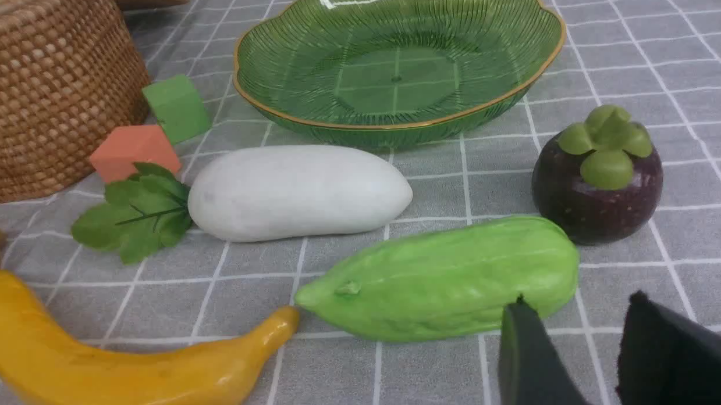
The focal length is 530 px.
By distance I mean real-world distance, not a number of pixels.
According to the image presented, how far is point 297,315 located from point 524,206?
0.482 ft

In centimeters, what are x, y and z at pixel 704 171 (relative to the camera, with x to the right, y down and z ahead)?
(20.3, -1.9, 30.8)

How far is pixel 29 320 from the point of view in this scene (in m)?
0.255

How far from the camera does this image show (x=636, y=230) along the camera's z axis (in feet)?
0.860

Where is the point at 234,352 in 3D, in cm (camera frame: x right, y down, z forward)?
(-5.5, 6.6, 23.3)

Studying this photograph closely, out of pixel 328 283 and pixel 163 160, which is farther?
pixel 163 160

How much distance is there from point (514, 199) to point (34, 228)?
12.43 inches

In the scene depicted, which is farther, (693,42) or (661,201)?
(693,42)

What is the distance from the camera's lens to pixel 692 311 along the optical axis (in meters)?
0.242

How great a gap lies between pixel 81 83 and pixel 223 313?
0.204m

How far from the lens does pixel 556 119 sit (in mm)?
365

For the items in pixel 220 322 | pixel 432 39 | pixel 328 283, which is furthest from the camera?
pixel 432 39

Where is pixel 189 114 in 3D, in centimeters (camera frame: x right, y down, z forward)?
(-12.9, -6.7, 40.7)

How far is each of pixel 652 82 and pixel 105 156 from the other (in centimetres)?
38.0

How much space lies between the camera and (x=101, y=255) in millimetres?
333

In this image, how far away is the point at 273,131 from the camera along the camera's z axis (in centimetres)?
40.7

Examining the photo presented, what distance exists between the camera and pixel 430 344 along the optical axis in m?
0.250

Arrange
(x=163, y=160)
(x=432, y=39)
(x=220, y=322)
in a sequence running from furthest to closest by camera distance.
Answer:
1. (x=432, y=39)
2. (x=163, y=160)
3. (x=220, y=322)

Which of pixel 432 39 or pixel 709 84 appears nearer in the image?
pixel 709 84

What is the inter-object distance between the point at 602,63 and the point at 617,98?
50 mm

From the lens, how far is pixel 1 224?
37.0 cm

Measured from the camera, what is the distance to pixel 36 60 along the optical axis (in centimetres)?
34.1

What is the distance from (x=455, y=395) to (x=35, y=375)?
7.12 inches
